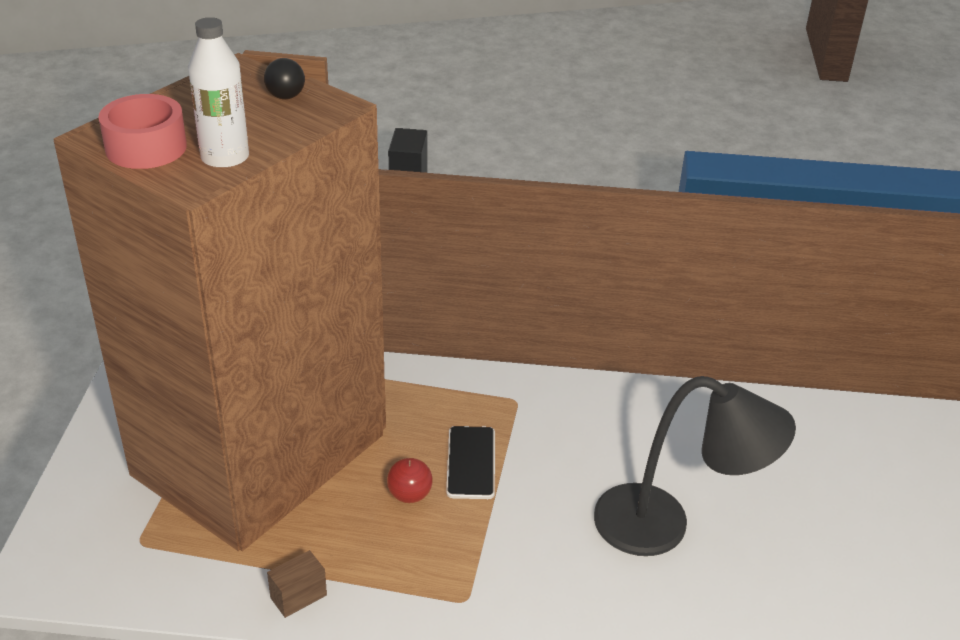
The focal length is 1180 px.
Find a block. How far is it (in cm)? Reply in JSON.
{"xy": [297, 583], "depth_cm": 160.8}
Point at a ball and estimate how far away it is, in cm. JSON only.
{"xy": [284, 78], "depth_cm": 152.2}
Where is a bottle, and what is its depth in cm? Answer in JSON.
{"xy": [217, 97], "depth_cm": 136.6}
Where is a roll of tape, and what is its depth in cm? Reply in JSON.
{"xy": [144, 141], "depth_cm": 139.5}
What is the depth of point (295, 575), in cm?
161.8
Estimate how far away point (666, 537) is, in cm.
174.4
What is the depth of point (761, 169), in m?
2.787
